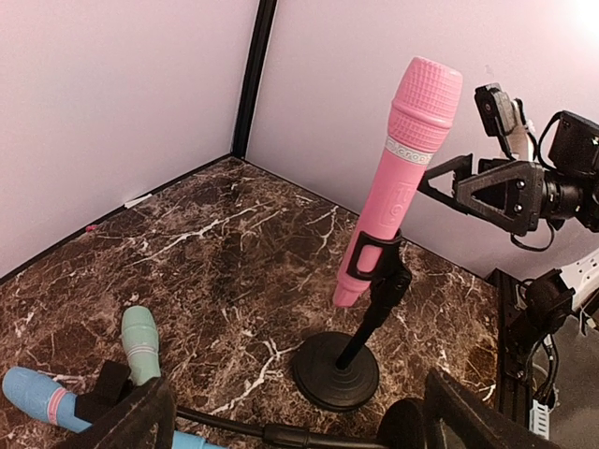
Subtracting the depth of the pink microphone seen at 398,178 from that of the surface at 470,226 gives 43.7 centimeters.
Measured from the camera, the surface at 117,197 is 54.9 centimeters away.
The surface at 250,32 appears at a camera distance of 65.1 centimeters.
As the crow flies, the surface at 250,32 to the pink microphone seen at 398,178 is 62.5 centimeters.
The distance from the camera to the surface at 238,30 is 61.1 centimeters.
